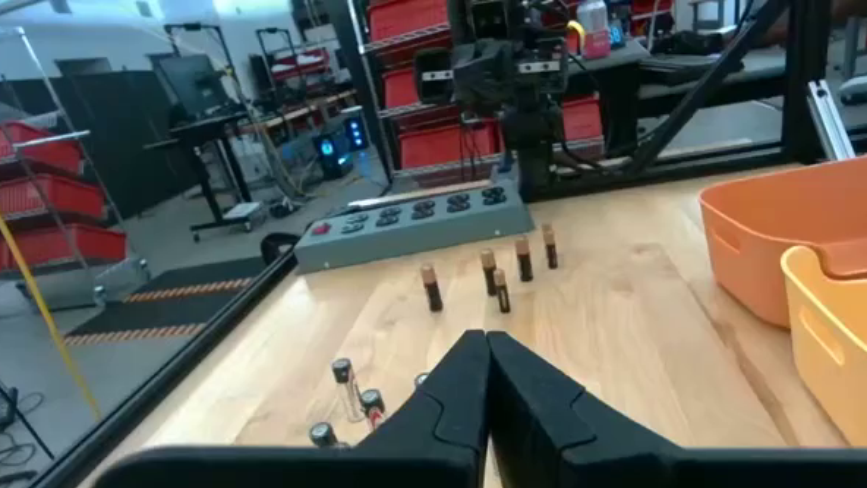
Where, right or left, would the yellow bin located at (854, 387) be in a top-bottom flipped copy of the picture?
right
For a grab at the centre of this view, which way would the grab be too far relative to the yellow bin located at (854, 387), right or left?
left
Counting everything to the gripper's right as seen by the camera, is the dark battery located at (523, 249) one of the things counted?
yes
Which side of the gripper, right or left, faces away from the dark battery located at (523, 249) in the camera image?
left
